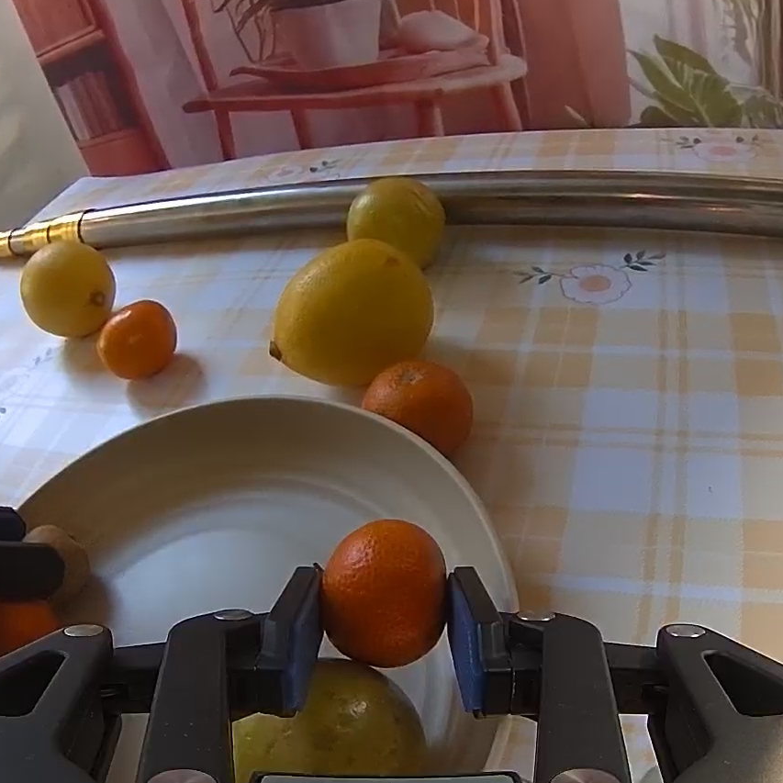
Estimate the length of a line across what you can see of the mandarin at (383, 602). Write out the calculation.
True span ≈ 3.0 cm
Edges: (383, 520), (383, 666)
Span in pixels = 666 - 520 = 146 px
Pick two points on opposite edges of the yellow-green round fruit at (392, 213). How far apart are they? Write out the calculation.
True span ≈ 4.4 cm
Edges: (354, 199), (442, 233)
Span in pixels = sqrt((442 - 354)^2 + (233 - 199)^2) = 94 px
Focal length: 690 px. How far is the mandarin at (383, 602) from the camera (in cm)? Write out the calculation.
Depth = focal length * true span / span in pixels = 690 * 3.0 / 146 = 14.2 cm
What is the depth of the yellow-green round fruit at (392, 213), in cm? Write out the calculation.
Depth = focal length * true span / span in pixels = 690 * 4.4 / 94 = 32.3 cm
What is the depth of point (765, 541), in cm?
18.4
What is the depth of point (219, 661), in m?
0.087
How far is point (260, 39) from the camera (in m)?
0.746
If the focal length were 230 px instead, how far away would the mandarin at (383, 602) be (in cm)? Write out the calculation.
Depth = focal length * true span / span in pixels = 230 * 3.0 / 146 = 4.7 cm
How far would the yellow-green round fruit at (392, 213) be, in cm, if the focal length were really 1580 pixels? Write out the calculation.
Depth = focal length * true span / span in pixels = 1580 * 4.4 / 94 = 74.0 cm
